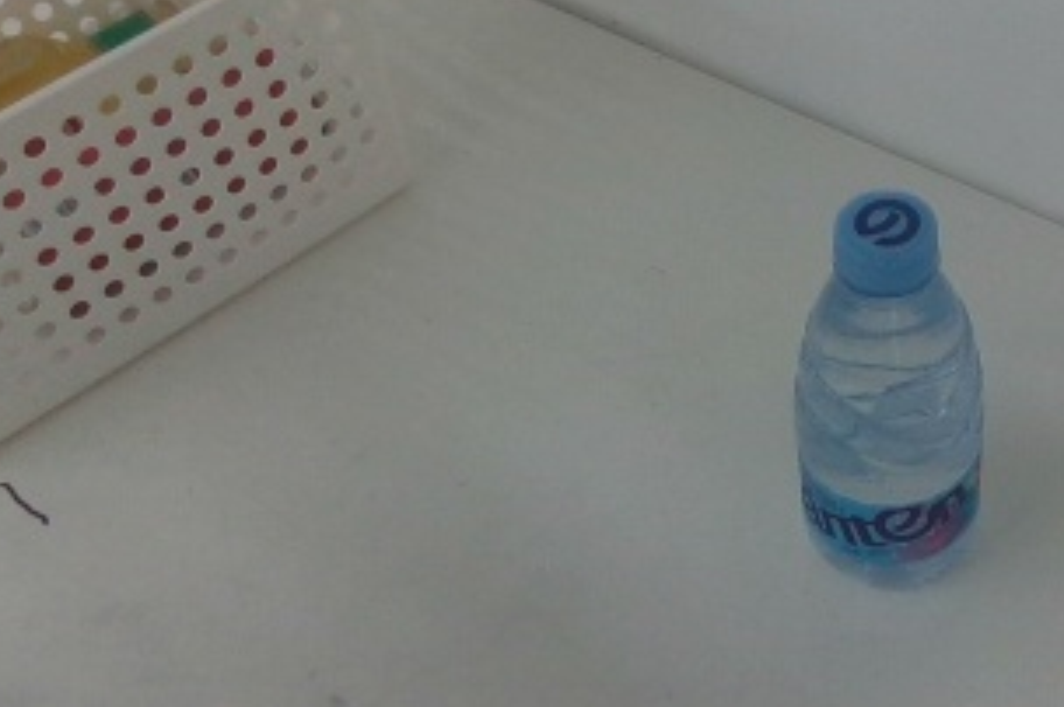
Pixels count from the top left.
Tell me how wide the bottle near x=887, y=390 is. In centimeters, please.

6.0 cm.

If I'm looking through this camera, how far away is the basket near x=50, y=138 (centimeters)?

57.0 cm.

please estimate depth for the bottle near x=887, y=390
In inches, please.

19.6 in.

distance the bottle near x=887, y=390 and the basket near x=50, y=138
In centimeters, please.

31.7 cm.

